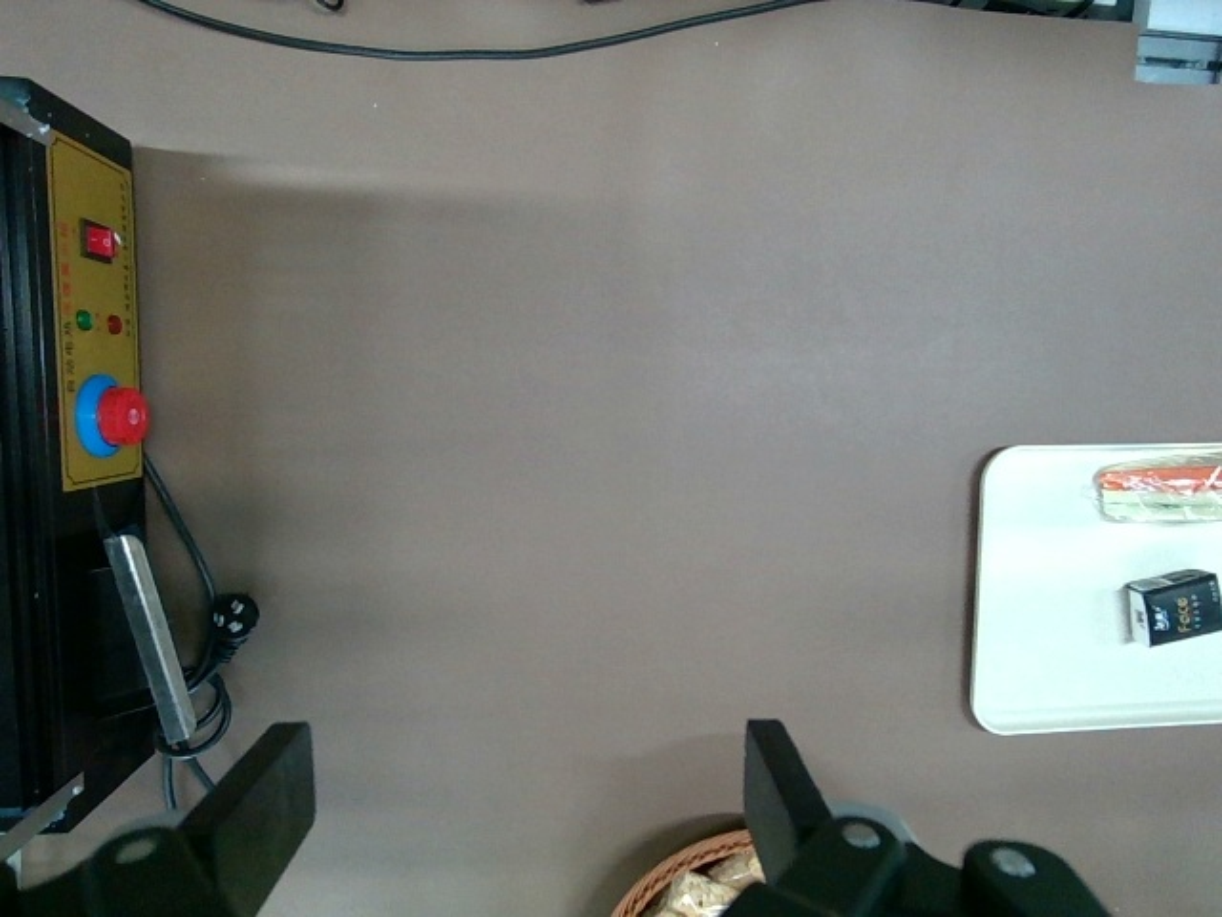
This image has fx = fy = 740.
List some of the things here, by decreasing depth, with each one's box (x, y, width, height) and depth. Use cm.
white tray: [972, 443, 250, 291]; 65.8 cm
wrapped snack packet: [1094, 453, 128, 69]; 63.2 cm
small black box: [1125, 569, 97, 77]; 63.1 cm
brown wicker basket: [611, 829, 141, 88]; 61.2 cm
wrapped snack packet: [708, 852, 56, 40]; 60.7 cm
black yellow control box: [0, 78, 155, 751]; 45.2 cm

